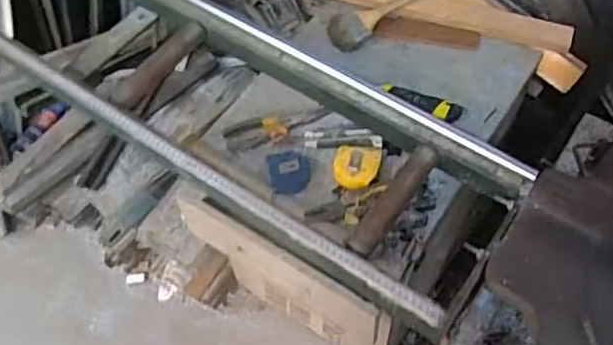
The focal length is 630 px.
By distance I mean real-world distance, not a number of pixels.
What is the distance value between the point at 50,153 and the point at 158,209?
0.430m

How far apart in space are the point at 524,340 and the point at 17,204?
1227 millimetres

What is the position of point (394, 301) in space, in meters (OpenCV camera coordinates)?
(0.111, 0.162, 0.790)

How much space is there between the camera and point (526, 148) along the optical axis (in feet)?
4.213

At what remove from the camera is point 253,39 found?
1033 mm

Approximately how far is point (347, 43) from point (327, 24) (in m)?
0.068

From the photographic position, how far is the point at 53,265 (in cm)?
162.6

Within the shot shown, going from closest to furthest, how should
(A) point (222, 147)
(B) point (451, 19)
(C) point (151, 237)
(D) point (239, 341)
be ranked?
(A) point (222, 147) → (B) point (451, 19) → (C) point (151, 237) → (D) point (239, 341)

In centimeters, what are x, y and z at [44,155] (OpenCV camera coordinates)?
(-64.8, -4.2, 158.6)

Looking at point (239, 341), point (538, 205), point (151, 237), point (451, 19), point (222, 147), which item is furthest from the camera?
point (239, 341)

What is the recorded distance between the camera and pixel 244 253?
107.0cm

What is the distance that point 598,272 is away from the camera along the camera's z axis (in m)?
0.783

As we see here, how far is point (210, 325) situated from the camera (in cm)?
151.5

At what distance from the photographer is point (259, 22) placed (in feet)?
4.860

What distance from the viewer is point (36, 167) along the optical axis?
5.175 feet

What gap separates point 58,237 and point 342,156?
0.989 meters

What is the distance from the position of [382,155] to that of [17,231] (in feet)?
3.668

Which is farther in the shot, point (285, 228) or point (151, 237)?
point (151, 237)

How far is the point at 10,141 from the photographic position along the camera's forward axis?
1760 mm

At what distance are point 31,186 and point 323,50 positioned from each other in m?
0.828

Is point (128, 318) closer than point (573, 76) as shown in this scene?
No

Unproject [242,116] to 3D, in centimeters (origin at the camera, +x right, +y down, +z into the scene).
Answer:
(-10.7, -9.3, 105.1)
